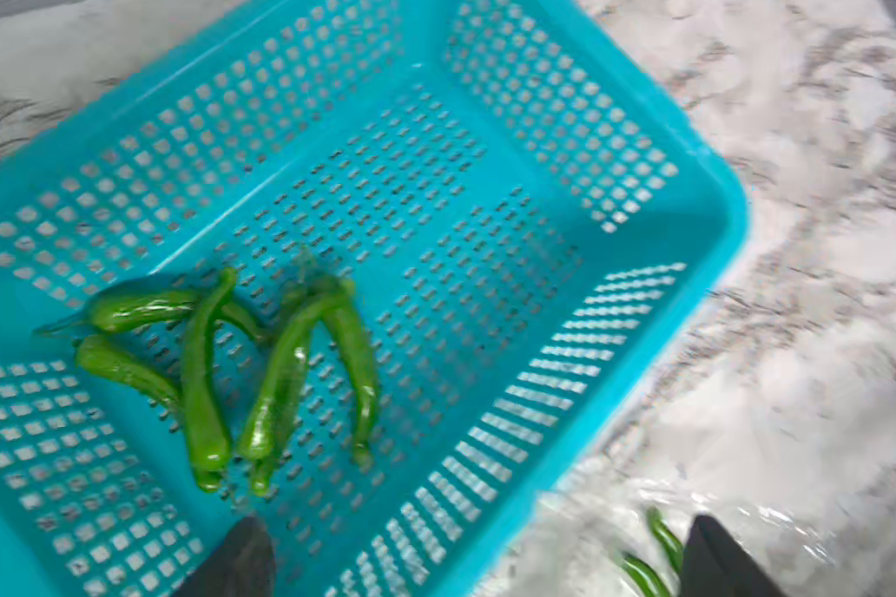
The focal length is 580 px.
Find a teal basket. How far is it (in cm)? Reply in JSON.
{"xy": [408, 123], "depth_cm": 40.5}
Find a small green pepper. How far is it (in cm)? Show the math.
Location: (108, 362)
Edges: (76, 344), (180, 396)
Size in pixels = √((180 − 76)² + (396 − 344)²) = 116 px
Physical size ≈ 5.9 cm
Depth = focal length × physical size ÷ size in pixels = 580 × 5.9 ÷ 116 = 29.5 cm
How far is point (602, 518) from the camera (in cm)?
34.4
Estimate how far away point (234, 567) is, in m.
0.08
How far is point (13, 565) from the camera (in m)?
0.21
